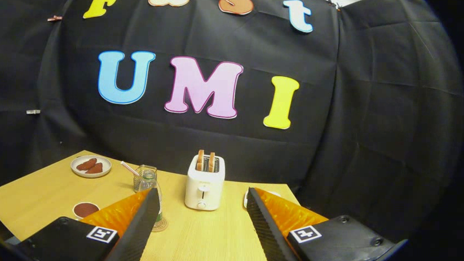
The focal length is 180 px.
Question: camera fixed. does the round coaster near (160,225) move left or right to get centred horizontally?
Answer: right

Question: Looking from the round coaster near (160,225) in the image, is the toaster up or down?
Answer: up

Question: In terms of width, is the toaster smaller than 5 cm?
Answer: no

